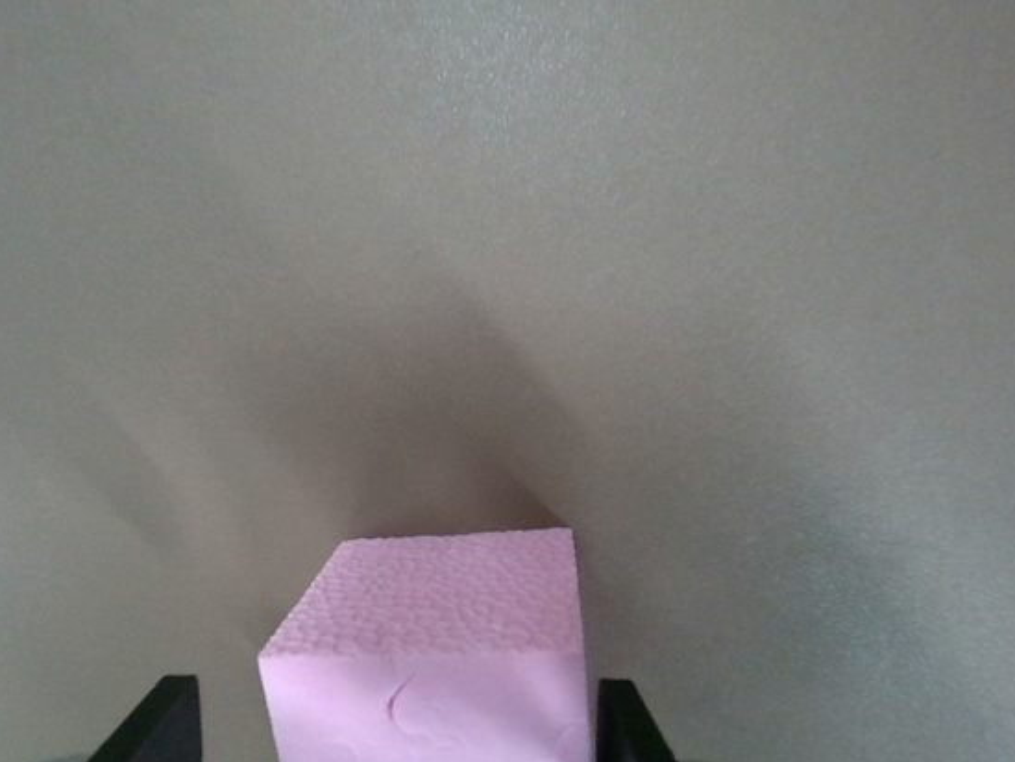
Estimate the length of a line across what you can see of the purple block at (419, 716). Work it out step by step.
True size ≈ 5.7 cm
Opposite edges: (275, 727), (585, 704)
Size in pixels = √((585 − 275)² + (727 − 704)²) = 311 px
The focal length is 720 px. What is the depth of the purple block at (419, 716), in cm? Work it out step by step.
Depth = focal length × true size ÷ size in pixels = 720 × 5.7 ÷ 311 = 13.2 cm
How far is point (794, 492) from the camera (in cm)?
16.6
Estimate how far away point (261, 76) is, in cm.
15.9
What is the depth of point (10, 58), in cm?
16.5
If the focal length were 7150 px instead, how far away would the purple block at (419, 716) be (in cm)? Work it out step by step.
Depth = focal length × true size ÷ size in pixels = 7150 × 5.7 ÷ 311 = 131.0 cm
